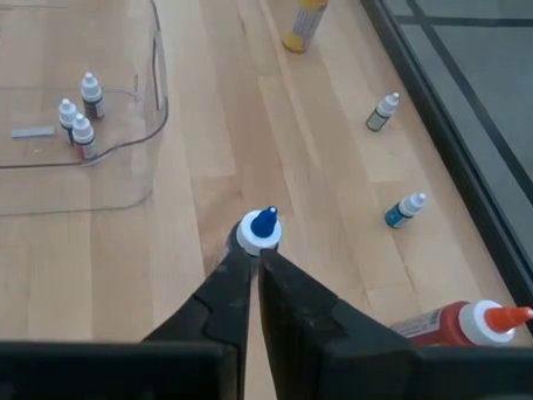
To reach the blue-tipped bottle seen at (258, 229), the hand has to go right.
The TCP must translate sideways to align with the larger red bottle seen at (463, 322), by 15 cm to the right.
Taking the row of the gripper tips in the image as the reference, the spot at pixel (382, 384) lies below it.
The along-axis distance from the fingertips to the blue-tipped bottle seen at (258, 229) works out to 12 cm.
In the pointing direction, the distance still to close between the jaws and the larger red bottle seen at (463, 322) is 11 cm.
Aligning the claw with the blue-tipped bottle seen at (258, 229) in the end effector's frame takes 2 cm to the right and 4 cm down.
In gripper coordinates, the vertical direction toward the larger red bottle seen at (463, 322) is down.
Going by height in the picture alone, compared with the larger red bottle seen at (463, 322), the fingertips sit higher.
